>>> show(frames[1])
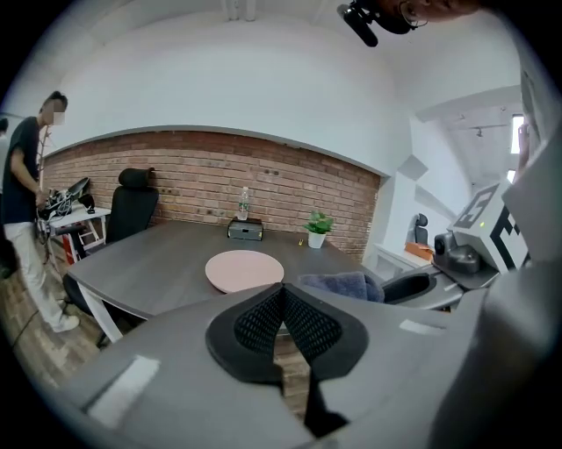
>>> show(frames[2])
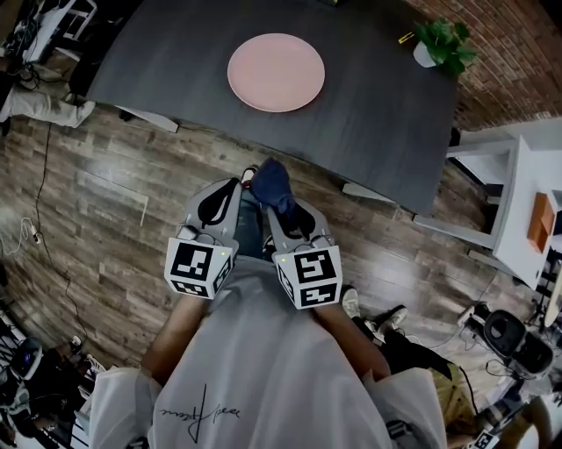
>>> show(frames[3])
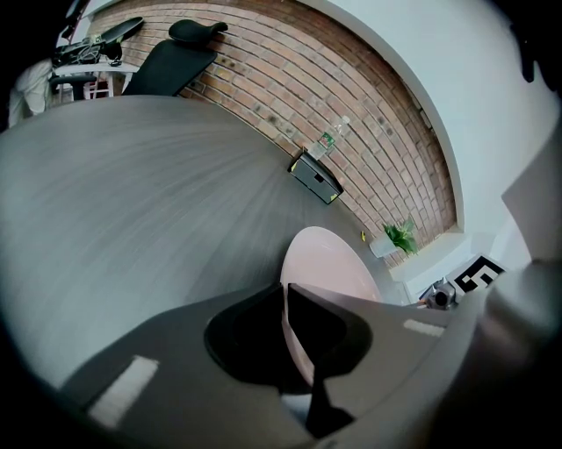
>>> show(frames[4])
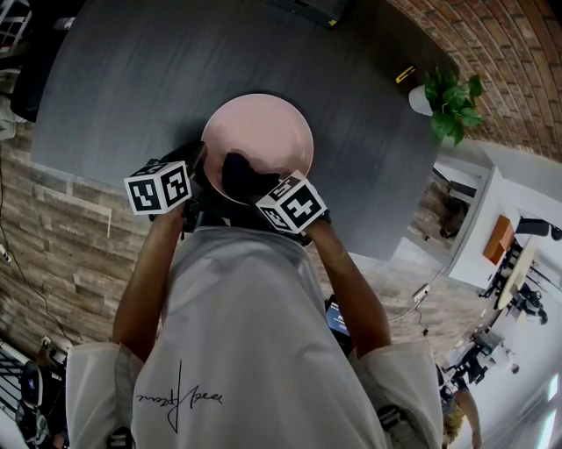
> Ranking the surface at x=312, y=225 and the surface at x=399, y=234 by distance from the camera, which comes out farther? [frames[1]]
the surface at x=399, y=234
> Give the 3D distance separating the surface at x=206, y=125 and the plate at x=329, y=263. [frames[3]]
17 inches
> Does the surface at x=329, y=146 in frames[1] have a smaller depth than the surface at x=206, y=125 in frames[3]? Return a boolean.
false
